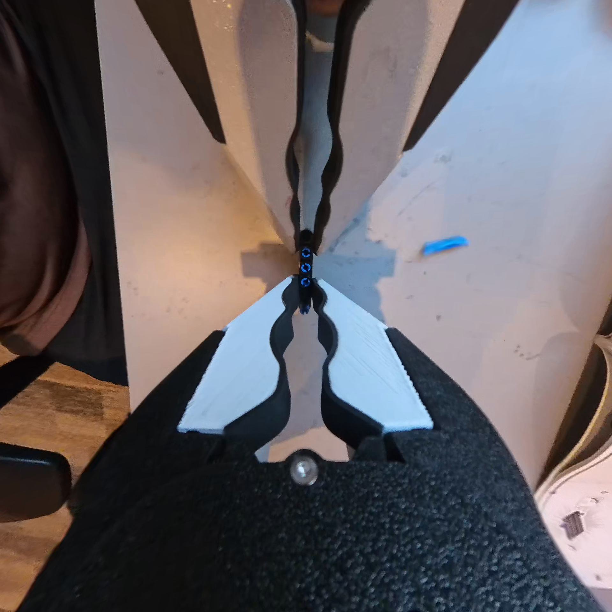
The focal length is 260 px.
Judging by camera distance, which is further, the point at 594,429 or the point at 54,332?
the point at 54,332

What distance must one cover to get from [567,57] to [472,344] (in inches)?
6.12

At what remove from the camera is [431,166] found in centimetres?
14.2

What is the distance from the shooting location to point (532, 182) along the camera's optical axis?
0.142 metres

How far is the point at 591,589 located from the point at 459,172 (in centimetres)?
41.9

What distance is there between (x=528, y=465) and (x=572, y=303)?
13.7 centimetres

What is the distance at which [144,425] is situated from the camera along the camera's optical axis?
0.064 m

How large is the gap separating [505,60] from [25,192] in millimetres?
325

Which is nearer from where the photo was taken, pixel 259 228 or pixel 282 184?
pixel 282 184

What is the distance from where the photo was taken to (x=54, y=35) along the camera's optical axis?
0.196 m

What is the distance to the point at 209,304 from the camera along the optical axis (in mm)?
173

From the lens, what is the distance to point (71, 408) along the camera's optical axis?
1.069 metres

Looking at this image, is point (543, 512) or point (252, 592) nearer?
point (252, 592)

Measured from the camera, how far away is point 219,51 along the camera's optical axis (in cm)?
6.7

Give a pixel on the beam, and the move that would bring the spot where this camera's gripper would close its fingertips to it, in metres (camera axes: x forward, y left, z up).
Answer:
(305, 266), offset (-0.013, 0.000, 0.007)

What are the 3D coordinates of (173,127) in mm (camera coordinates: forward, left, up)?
(140, 72, 97)

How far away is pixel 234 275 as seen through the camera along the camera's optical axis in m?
0.166

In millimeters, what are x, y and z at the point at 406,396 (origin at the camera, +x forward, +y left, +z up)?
(72, -28, -25)
